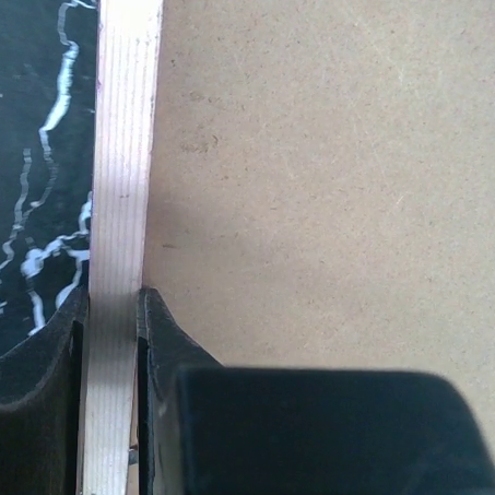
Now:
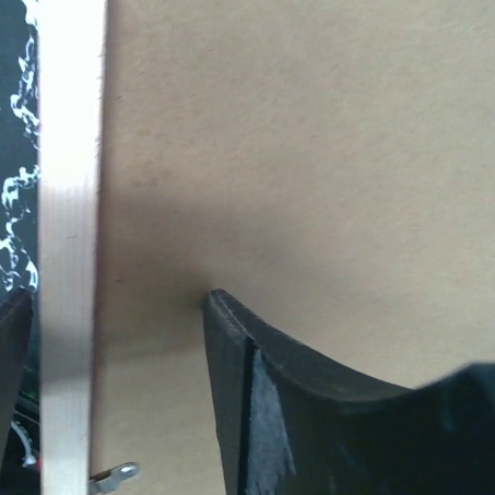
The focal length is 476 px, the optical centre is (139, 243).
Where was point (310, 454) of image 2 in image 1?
on the gripper
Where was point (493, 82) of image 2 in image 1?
out of view
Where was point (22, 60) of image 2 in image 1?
out of view
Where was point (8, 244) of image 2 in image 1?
out of view
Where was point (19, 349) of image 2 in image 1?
on the gripper
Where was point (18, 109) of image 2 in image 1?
out of view
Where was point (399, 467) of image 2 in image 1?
on the gripper
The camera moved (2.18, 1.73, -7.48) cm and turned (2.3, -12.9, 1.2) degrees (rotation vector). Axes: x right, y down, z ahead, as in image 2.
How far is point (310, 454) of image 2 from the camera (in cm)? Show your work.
Match in image 1: it moves with the camera, so can't triangulate
Depth by eye ≈ 6.4 cm
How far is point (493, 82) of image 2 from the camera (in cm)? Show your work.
Match in image 1: out of view, so can't triangulate
Depth by eye ≈ 15.0 cm
